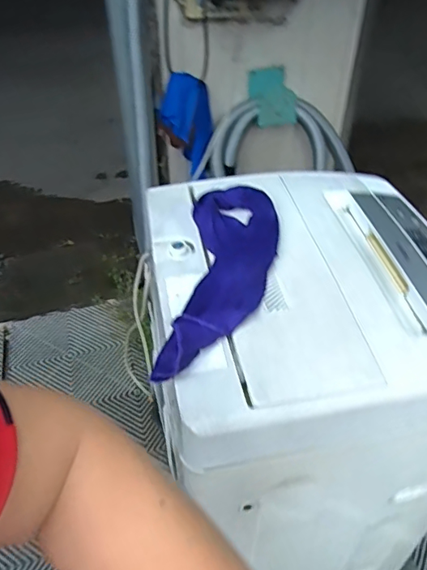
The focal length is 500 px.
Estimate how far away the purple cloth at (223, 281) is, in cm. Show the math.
Endpoints: (226, 189), (178, 375)
Real size ≈ 27.5 cm
Apparent size = sqrt((226 - 178)^2 + (375 - 189)^2) = 192 px
Depth = focal length * real size / apparent size = 500 * 27.5 / 192 = 71.6 cm
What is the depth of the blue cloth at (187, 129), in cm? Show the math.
Endpoints: (173, 72), (192, 176)
Real size ≈ 26.3 cm
Apparent size = sqrt((192 - 173)^2 + (176 - 72)^2) = 106 px
Depth = focal length * real size / apparent size = 500 * 26.3 / 106 = 124.1 cm
